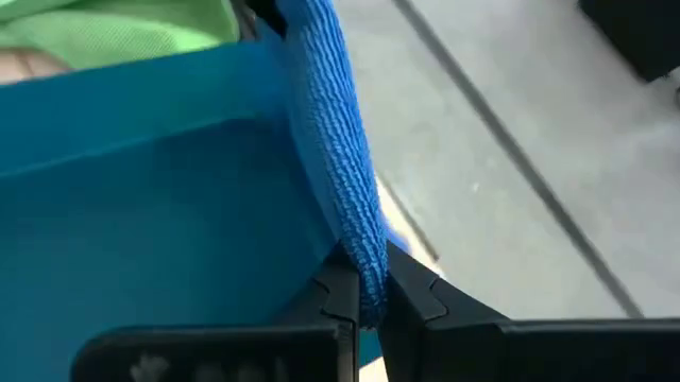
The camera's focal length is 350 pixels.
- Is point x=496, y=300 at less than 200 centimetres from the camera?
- Yes.
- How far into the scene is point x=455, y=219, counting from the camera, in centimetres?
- About 124.0 centimetres from the camera.
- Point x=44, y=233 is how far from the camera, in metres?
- Roughly 0.202 metres.
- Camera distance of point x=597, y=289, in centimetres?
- The camera is 130.0 centimetres from point x=597, y=289.
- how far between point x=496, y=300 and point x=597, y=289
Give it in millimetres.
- Around 460 millimetres.
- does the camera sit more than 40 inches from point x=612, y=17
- Yes.
